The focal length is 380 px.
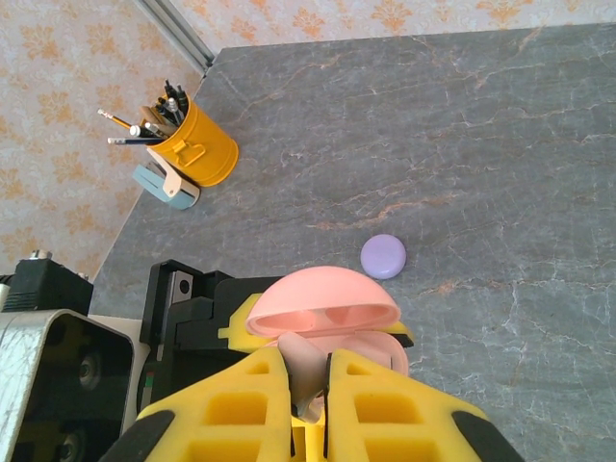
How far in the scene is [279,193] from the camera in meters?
0.53

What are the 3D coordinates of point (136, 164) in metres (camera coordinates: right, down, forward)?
(-0.343, -0.124, 0.731)

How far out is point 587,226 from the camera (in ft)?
1.13

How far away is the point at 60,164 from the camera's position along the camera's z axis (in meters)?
0.62

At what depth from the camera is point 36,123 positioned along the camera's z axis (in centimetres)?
58.3

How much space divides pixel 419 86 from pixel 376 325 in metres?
0.45

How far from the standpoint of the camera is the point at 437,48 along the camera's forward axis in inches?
19.98

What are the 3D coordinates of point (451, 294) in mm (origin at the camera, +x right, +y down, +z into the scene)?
(139, 66, 373)

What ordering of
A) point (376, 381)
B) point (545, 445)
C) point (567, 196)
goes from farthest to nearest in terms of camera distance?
point (567, 196), point (545, 445), point (376, 381)

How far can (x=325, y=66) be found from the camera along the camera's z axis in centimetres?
59.0

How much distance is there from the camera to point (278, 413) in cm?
6.3

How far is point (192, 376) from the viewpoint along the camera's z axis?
0.14m

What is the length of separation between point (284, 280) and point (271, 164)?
17.93 inches

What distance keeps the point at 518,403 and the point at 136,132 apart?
1.724 feet

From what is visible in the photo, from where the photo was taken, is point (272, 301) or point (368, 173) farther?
point (368, 173)

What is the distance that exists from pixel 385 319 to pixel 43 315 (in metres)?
0.09

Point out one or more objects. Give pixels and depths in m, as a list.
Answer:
- lilac case [384,256]: 0.399 m

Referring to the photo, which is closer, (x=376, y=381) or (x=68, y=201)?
(x=376, y=381)
